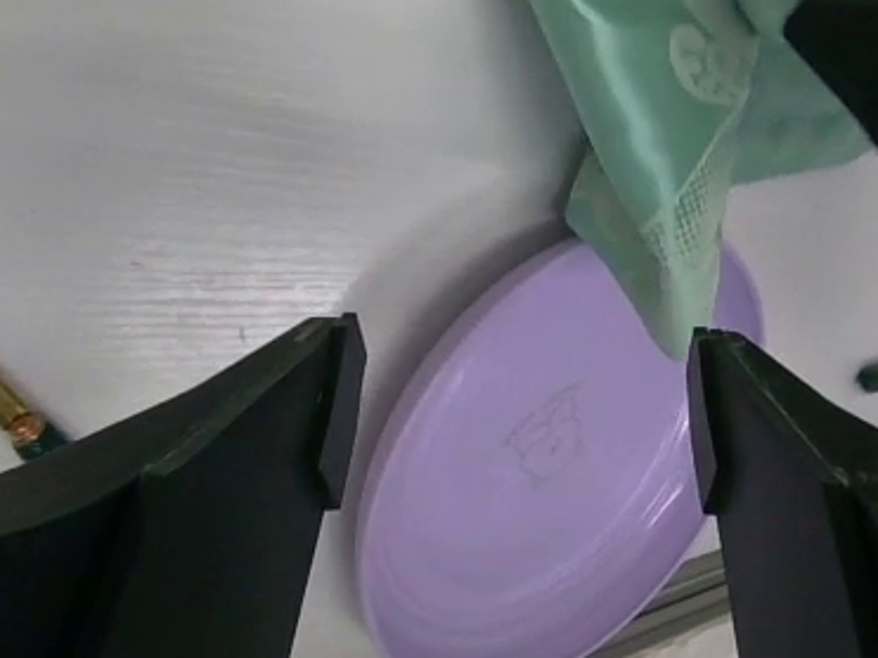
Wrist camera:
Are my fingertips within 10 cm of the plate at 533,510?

no

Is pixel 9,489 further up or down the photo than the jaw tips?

down

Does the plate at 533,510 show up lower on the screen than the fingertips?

yes

